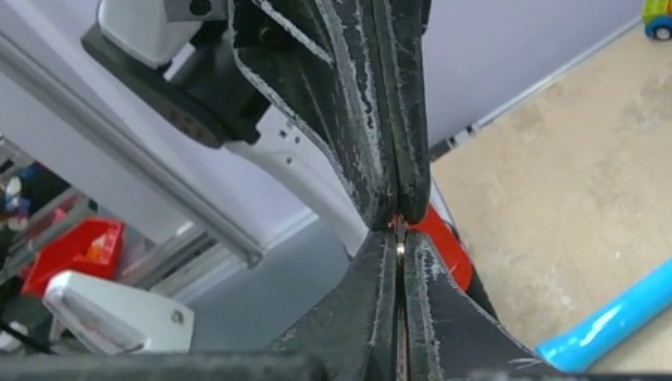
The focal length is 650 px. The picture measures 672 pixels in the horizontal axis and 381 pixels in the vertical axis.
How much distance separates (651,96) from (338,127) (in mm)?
709

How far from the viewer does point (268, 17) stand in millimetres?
181

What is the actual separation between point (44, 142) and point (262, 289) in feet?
1.384

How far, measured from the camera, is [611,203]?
0.688m

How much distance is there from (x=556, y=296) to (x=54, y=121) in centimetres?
76.3

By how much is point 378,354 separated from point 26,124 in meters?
1.069

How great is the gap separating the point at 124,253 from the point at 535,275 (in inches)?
35.48

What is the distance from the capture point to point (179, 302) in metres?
1.061

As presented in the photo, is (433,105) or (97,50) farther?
(433,105)

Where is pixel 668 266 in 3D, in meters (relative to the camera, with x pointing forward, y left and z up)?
(0.574, -0.309, -0.071)

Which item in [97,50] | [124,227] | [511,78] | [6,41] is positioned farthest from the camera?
[124,227]

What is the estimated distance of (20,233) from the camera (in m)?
1.660

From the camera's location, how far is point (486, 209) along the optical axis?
797mm

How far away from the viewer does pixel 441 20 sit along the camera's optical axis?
0.844 m

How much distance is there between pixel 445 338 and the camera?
0.280 ft

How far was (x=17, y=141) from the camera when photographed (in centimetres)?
107.8

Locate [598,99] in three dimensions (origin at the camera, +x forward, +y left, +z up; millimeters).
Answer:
(789, -334, 116)

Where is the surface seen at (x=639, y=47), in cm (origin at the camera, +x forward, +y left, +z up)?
(79.9, -39.6, 18.7)

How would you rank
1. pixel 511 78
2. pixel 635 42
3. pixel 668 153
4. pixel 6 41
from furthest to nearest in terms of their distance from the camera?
pixel 511 78
pixel 635 42
pixel 6 41
pixel 668 153

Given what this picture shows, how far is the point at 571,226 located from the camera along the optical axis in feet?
2.312

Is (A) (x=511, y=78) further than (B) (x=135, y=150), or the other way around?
(A) (x=511, y=78)

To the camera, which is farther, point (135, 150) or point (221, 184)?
point (221, 184)

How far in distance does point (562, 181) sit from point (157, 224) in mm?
720
